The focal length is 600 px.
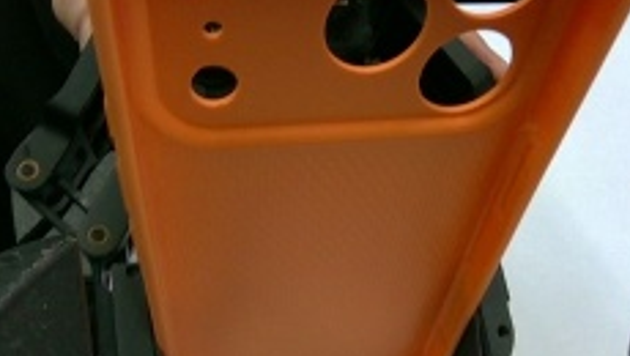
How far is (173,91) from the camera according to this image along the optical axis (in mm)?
94

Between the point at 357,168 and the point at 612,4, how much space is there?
4.8 cm

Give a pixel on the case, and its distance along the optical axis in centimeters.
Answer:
(346, 165), 10.9 centimeters

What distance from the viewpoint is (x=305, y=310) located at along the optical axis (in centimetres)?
13.9

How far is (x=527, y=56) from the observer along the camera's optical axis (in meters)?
0.10

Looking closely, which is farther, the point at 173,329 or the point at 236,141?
the point at 173,329

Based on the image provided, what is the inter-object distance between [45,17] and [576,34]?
23.1 centimetres

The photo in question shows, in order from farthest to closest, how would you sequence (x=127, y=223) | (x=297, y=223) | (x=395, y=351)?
(x=395, y=351) → (x=127, y=223) → (x=297, y=223)

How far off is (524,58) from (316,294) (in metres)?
0.07

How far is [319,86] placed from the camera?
9.8 centimetres

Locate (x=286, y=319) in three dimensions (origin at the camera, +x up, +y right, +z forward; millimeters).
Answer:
(-34, -7, 140)

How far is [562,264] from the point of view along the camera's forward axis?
32.9 cm

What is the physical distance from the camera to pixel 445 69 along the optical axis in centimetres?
15.8

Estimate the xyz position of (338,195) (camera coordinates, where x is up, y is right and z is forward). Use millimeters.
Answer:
(-4, 4, 114)

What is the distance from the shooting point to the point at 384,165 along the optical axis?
0.11 m

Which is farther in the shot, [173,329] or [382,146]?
[173,329]

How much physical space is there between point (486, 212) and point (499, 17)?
0.04 meters

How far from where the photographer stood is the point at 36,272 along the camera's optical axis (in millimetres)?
77
